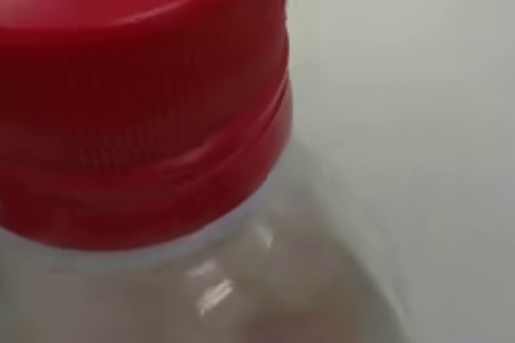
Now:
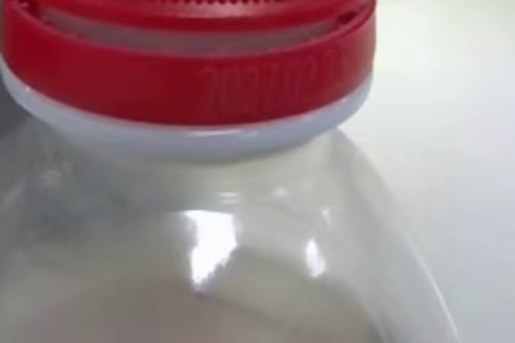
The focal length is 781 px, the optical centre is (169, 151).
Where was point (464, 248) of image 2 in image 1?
[448, 174]
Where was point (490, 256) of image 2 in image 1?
[472, 180]
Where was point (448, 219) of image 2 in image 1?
[433, 148]
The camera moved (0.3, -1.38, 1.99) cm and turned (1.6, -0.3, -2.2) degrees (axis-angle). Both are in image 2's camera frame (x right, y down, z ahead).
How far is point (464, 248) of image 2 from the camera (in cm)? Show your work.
In image 1: (448, 174)
Lens distortion: small
Corrected for the turn = (448, 174) rotated by (-1.6, 0.3, 2.2) degrees = (452, 207)
Shift in y = 207 - 248 = -41 px
Pixels from centre = 207 - 151 = 56 px
Depth = (focal length * move down - pixels from centre * move ahead) / shift = (781 * (-1.38) - 56 * 1.99) / (-41) = (-1077.78 - 111.44) / (-41) = -1189.22 / (-41) = 29.0 cm
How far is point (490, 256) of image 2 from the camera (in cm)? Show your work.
In image 1: (472, 180)
Lens distortion: small
Corrected for the turn = (472, 180) rotated by (-1.6, 0.3, 2.2) degrees = (475, 214)
Shift in y = 214 - 256 = -42 px
Pixels from centre = 214 - 151 = 63 px
Depth = (focal length * move down - pixels from centre * move ahead) / shift = (781 * (-1.38) - 63 * 1.99) / (-42) = (-1077.78 - 125.37) / (-42) = -1203.15 / (-42) = 28.6 cm
